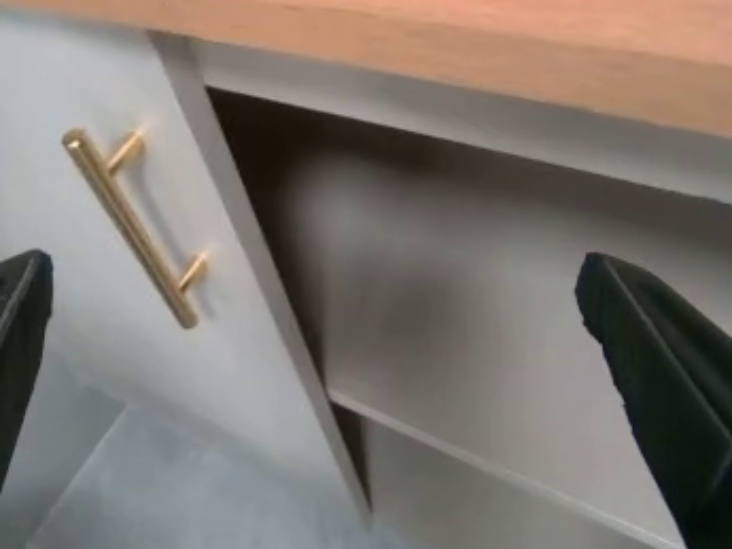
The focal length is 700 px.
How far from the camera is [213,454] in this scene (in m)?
0.938

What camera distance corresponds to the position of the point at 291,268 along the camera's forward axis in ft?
2.001

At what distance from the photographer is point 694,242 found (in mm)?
581

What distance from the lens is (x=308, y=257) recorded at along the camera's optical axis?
24.09 inches

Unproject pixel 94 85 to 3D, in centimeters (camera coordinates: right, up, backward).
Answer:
(-11.1, 7.8, -27.3)

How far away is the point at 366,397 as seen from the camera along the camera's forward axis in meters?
0.533

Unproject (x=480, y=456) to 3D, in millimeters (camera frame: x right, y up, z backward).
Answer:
(79, -129, -500)

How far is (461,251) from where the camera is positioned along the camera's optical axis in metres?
0.601

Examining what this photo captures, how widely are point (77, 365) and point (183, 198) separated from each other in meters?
0.640

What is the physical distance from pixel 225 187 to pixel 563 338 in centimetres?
33.0

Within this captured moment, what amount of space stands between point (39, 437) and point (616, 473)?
0.706 meters

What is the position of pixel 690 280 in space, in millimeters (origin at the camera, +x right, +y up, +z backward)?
(241, -5, -559)

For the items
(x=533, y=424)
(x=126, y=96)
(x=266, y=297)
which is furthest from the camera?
(x=533, y=424)

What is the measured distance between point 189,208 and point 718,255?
0.430 meters

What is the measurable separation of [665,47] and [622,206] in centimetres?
46.9

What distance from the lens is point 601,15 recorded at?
0.171 m

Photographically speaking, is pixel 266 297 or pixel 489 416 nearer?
pixel 266 297

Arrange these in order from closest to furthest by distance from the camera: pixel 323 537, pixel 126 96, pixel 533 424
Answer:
pixel 126 96 → pixel 533 424 → pixel 323 537

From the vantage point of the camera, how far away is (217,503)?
0.904 m

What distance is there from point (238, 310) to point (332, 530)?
1.836ft

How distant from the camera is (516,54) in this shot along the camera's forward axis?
6.73 inches

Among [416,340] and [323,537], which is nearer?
[416,340]

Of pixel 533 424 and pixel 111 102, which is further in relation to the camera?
pixel 533 424
